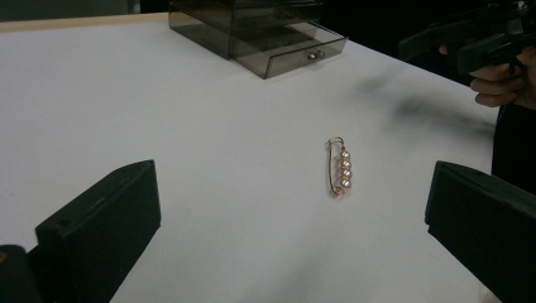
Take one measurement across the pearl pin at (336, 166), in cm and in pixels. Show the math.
True size ~ 2.0 cm
Edges: (327, 167), (350, 166)
Apparent size = sqrt((350 - 327)**2 + (167 - 166)**2) = 23 px
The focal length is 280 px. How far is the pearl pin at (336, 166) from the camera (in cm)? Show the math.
Depth = focal length * true size / apparent size = 280 * 2.0 / 23 = 24.3 cm
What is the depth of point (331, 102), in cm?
34.7
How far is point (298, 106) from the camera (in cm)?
32.2
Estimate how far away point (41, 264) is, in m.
0.056
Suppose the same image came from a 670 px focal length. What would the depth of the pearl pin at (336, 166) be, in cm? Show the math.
Depth = focal length * true size / apparent size = 670 * 2.0 / 23 = 58.3 cm
